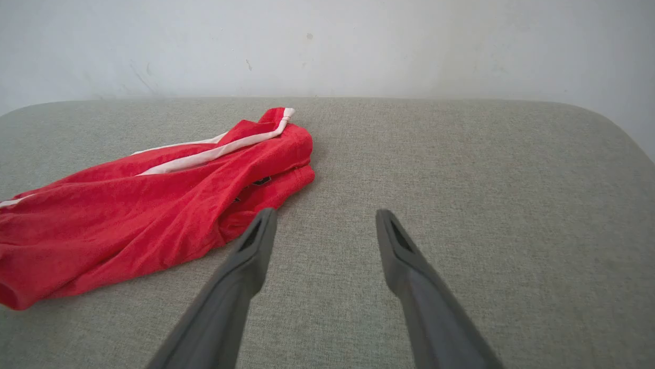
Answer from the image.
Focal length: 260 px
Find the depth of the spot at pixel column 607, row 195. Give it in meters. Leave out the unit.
0.240
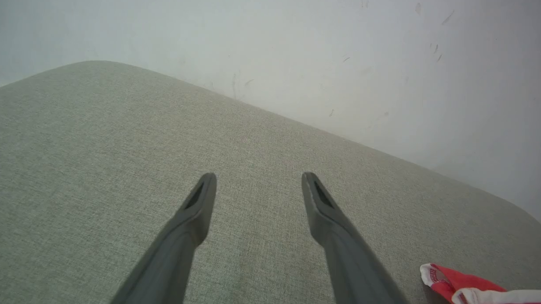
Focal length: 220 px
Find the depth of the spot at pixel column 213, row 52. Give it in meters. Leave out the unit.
0.518
